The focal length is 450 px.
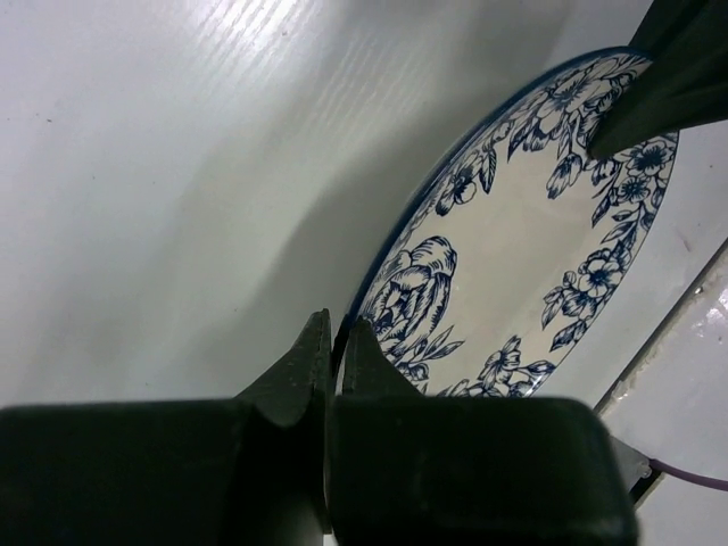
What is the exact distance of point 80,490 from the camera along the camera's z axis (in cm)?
3.0

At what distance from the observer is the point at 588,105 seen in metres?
0.17

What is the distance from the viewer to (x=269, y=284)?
0.21m

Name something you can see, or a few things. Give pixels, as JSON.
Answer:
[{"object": "blue floral plate", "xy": [535, 251]}]

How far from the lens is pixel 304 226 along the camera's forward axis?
0.687 ft

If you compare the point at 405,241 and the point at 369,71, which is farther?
the point at 369,71

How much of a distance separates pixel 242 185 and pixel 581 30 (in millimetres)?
186

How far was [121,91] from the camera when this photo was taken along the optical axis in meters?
0.17

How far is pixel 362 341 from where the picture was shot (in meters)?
0.12

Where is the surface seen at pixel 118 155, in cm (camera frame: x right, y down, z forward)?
(-9.8, -4.7, 17.4)

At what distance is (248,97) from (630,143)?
0.16 meters

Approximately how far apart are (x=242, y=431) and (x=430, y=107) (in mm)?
198

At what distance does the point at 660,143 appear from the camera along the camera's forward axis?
224 mm

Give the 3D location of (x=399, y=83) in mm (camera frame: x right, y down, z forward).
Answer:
(14, -86, 202)

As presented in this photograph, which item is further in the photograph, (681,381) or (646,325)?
(681,381)

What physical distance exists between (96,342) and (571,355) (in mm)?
282

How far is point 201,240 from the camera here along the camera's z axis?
19.6 centimetres
